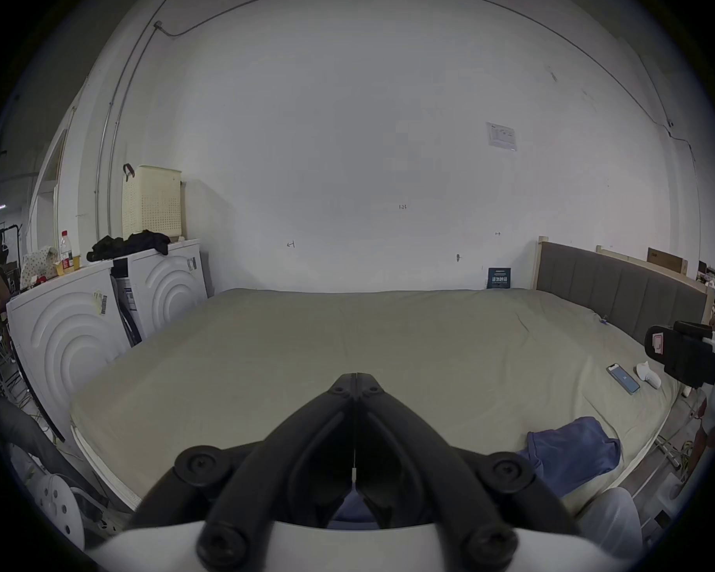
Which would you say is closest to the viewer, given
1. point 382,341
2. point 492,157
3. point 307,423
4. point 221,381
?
point 307,423

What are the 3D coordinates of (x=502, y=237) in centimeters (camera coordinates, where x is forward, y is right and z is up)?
(116.6, 90.0, 29.7)

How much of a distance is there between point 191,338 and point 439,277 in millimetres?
1273

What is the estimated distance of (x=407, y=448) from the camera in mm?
57

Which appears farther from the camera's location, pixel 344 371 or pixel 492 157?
pixel 492 157

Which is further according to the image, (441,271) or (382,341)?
(441,271)

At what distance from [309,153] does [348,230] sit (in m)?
0.505

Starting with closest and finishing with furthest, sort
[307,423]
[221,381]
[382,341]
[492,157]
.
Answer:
[307,423], [221,381], [382,341], [492,157]

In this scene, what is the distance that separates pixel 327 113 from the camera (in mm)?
1019

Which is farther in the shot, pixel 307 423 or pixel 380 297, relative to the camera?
pixel 380 297

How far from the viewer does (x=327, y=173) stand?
112.3 centimetres

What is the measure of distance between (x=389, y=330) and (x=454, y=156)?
3.446 ft

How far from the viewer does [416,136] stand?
3.406ft

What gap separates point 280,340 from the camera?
694 mm

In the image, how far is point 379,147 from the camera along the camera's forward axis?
1.069 metres

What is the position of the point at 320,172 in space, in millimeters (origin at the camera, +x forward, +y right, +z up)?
(1123, -206, 632)

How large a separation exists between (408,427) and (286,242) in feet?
4.215

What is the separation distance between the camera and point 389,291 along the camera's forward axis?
117.7 centimetres

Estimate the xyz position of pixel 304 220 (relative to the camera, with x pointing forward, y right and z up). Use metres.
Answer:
(1.200, -0.300, 0.375)

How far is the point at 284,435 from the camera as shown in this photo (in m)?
0.061

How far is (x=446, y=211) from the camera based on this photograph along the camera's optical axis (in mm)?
1148

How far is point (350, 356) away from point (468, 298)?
724 millimetres

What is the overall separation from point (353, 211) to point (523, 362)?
41.49 inches
